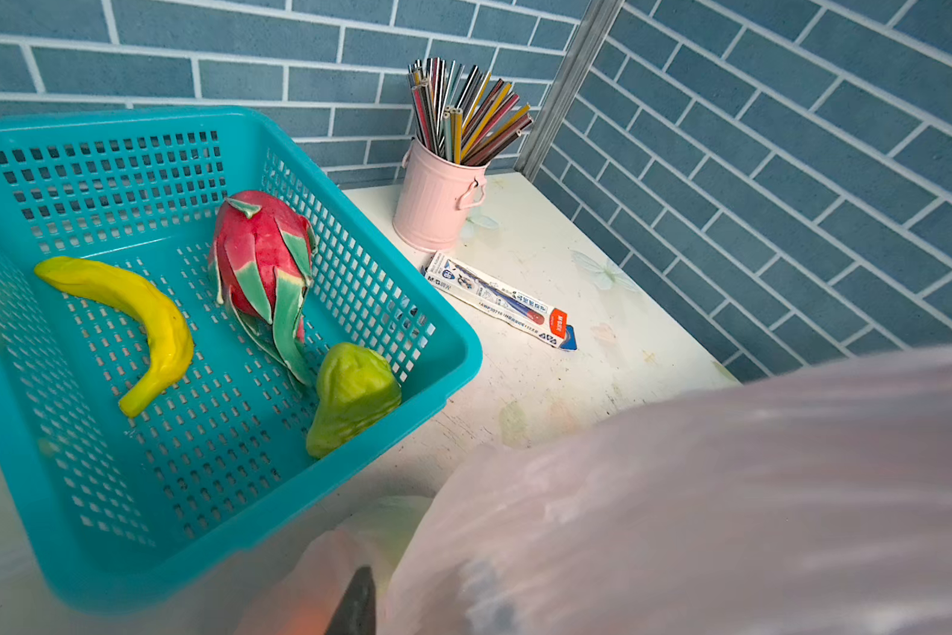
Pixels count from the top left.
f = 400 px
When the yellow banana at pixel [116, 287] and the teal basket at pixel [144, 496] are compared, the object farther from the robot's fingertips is the yellow banana.
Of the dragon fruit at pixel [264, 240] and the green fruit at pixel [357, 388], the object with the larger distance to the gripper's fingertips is the dragon fruit.
